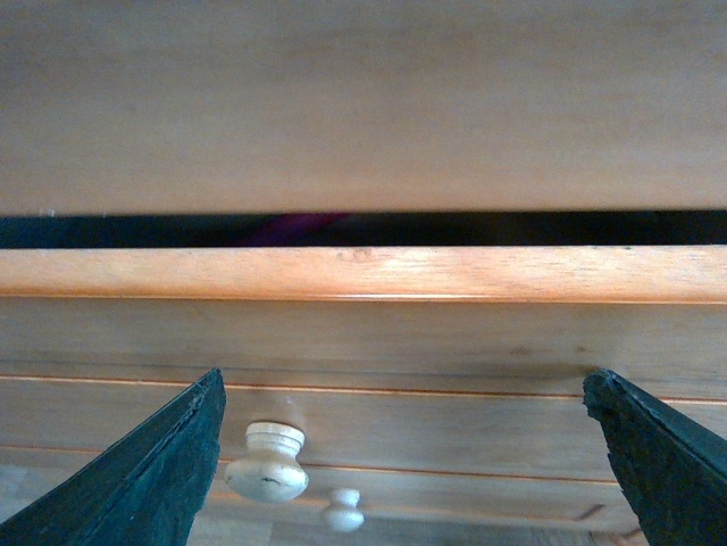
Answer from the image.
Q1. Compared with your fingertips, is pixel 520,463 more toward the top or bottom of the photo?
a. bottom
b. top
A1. a.

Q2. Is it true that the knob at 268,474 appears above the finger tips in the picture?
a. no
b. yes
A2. a.

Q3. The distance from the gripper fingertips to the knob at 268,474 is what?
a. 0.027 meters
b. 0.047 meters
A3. b.

